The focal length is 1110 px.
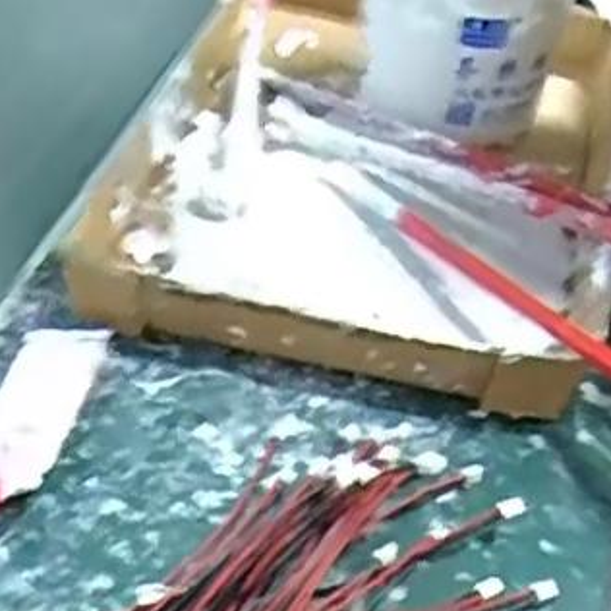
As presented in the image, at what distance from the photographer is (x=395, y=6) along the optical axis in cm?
58.7

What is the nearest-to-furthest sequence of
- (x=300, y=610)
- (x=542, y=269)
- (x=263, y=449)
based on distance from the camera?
(x=300, y=610) → (x=263, y=449) → (x=542, y=269)

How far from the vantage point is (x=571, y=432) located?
46.5 cm

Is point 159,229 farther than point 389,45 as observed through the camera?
No

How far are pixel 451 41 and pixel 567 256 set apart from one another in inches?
5.04

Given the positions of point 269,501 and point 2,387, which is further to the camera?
point 2,387

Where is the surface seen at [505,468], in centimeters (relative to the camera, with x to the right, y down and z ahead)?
(8.2, 6.7, 44.9)

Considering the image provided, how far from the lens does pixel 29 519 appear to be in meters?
0.429

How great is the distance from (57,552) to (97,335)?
10.6 centimetres

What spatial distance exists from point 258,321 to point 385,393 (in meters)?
0.063

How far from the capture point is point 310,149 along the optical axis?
59.9 centimetres

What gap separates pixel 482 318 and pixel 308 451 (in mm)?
108

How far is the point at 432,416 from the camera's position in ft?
1.552

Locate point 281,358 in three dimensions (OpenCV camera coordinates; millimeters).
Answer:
(-10, 23, 486)

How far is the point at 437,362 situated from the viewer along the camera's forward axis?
1.524 feet

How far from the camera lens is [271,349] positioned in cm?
48.4

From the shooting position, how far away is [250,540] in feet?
1.358

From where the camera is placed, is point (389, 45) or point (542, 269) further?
point (389, 45)

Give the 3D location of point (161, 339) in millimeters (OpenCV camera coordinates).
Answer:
(-63, 15, 498)

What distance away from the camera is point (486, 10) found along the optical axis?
559 mm

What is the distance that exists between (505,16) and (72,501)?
0.321 meters

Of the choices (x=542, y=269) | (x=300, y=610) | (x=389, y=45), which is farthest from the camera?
(x=389, y=45)

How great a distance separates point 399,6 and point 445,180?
0.327 feet
